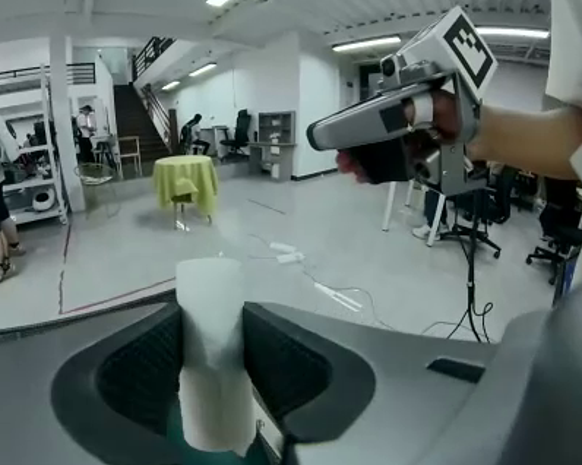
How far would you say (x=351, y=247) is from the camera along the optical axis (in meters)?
2.118

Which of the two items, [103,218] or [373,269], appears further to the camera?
[103,218]

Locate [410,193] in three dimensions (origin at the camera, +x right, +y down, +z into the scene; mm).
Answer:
(1815, -524, 3337)

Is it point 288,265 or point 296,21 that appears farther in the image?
point 296,21

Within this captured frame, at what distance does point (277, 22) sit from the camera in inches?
108.86

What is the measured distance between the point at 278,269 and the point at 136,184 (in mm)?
2679

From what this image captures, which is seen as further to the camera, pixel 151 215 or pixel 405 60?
pixel 151 215

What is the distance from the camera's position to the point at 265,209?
2.790 meters

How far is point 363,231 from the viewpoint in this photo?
95.05 inches

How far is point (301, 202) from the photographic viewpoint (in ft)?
10.143

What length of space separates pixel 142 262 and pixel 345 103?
5.271 metres

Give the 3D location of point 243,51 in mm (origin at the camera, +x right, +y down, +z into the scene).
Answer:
(-764, -3851, 3718)

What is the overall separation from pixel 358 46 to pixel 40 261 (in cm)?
521.4

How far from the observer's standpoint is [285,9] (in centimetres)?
235.5

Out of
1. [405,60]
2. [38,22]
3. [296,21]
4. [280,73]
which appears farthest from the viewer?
[280,73]

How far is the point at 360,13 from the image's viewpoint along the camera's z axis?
256.8 cm

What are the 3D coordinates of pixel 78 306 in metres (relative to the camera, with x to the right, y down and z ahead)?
(-1.320, 0.567, 0.993)

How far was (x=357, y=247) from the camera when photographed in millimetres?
2120

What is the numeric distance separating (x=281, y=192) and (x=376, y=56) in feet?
13.472

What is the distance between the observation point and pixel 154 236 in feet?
6.280

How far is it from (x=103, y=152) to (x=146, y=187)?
1679 millimetres

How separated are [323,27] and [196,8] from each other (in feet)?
7.490

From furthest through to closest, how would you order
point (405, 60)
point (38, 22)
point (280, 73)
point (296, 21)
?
point (280, 73)
point (296, 21)
point (38, 22)
point (405, 60)
